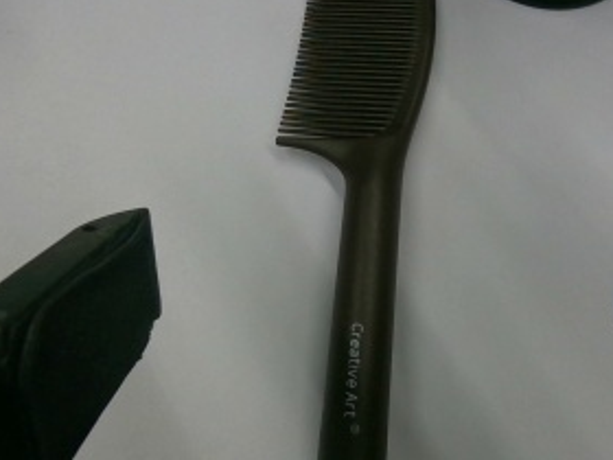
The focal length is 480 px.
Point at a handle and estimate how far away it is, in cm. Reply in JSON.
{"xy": [355, 410], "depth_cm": 12.6}
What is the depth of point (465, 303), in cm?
15.6
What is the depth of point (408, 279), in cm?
15.8
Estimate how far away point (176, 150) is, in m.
0.173
